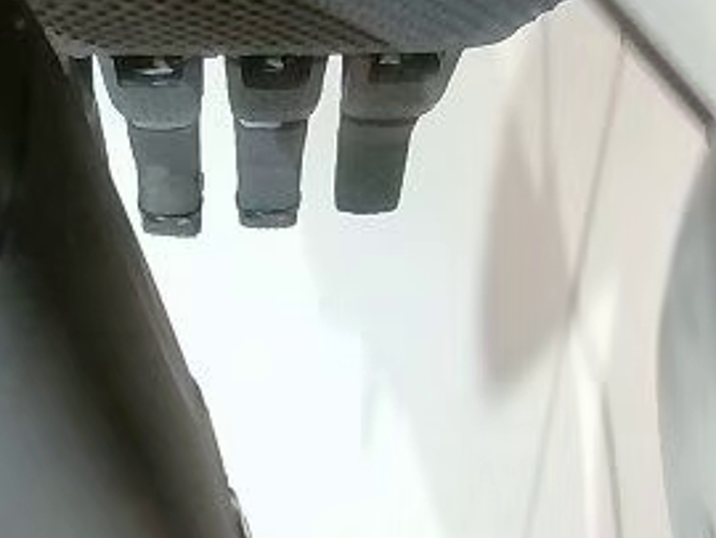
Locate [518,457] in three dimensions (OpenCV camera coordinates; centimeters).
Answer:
(9.7, 11.8, 51.5)

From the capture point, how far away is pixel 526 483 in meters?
0.508

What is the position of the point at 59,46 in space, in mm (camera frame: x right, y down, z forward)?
(-32, -24, 86)

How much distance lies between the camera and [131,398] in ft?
0.189

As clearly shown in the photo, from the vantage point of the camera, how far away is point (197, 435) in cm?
6.8

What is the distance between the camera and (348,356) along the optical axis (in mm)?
462

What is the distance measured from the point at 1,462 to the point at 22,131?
2.3 centimetres

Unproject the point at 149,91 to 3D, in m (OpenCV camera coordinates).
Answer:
(-0.033, -0.029, 0.129)

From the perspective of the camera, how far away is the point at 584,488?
54.2 cm

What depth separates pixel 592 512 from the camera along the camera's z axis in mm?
535

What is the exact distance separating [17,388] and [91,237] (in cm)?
1.2

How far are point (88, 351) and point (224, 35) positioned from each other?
0.149ft

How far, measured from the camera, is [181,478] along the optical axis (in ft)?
0.208

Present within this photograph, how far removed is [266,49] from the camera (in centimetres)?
9.2

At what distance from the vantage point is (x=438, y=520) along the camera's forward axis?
1.457ft

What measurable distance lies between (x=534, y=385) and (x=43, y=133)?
537mm
